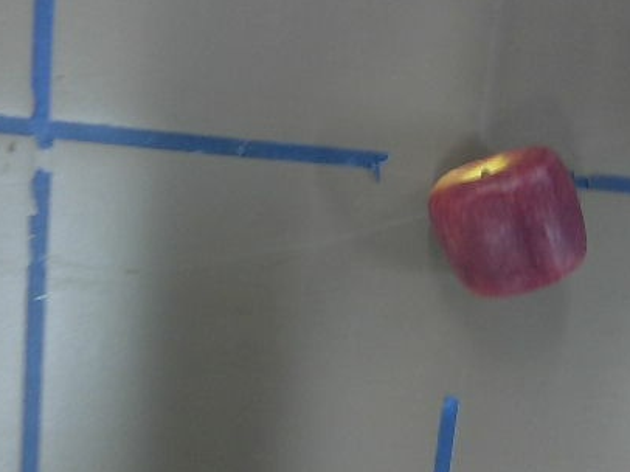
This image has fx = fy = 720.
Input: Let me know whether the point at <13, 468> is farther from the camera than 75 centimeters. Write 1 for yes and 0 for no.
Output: 0
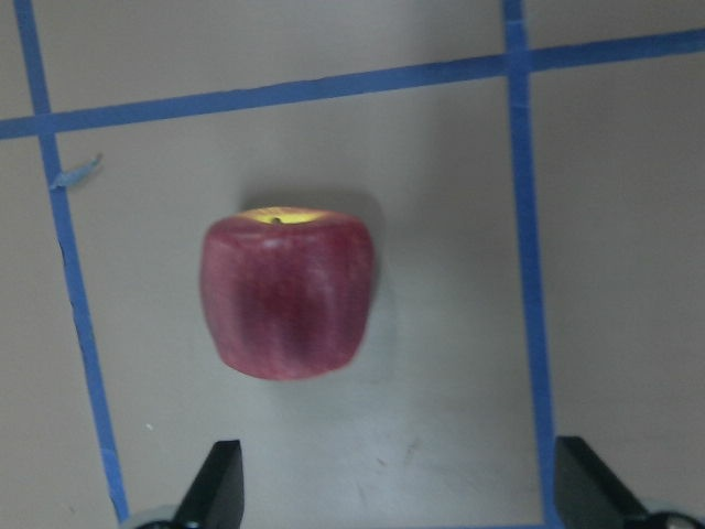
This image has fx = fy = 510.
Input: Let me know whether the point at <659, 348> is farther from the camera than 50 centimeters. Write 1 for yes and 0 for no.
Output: 0
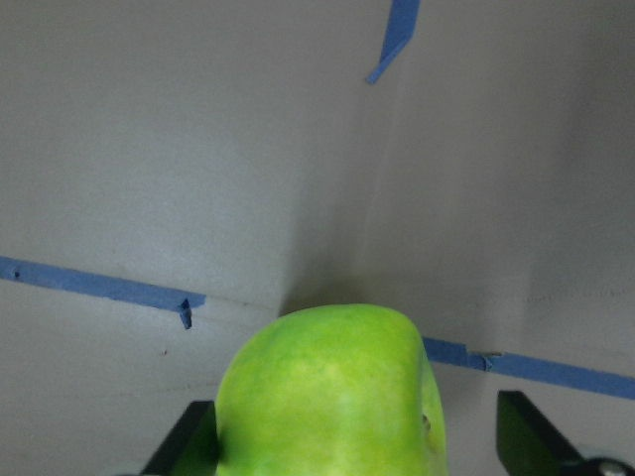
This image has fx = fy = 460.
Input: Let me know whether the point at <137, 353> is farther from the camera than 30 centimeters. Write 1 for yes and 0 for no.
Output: 0
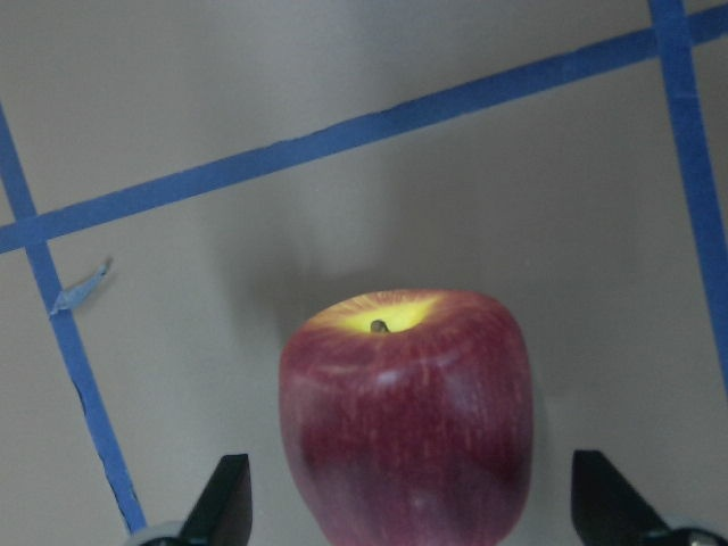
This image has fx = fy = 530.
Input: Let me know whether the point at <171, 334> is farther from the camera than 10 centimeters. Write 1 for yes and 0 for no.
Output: 1
